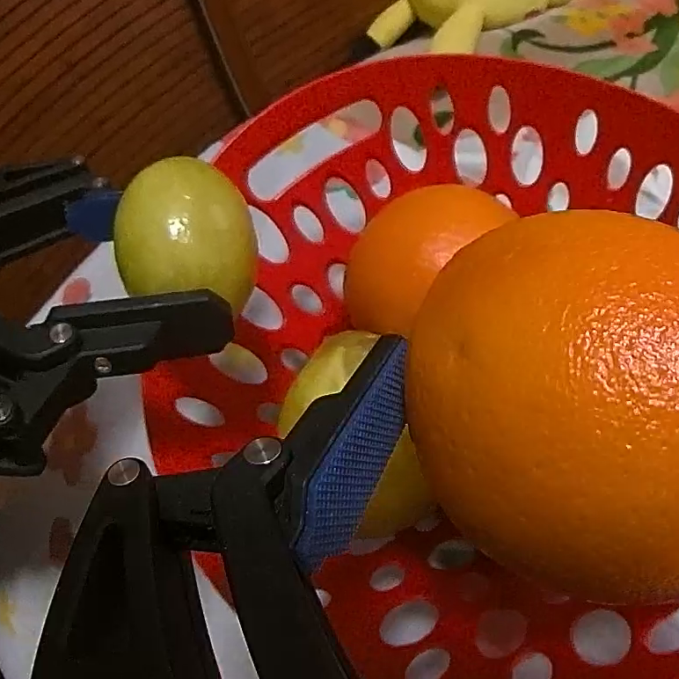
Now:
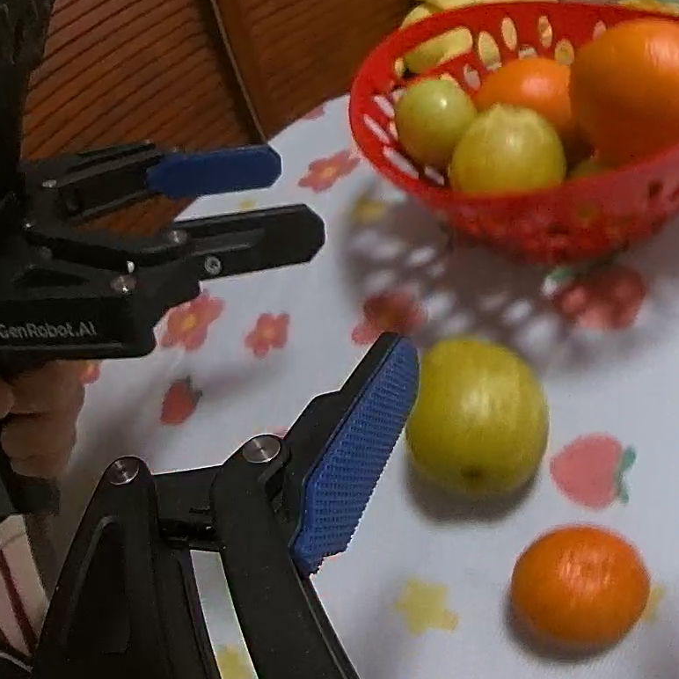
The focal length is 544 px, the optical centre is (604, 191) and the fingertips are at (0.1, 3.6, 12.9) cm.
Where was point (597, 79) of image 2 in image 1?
[471, 373]
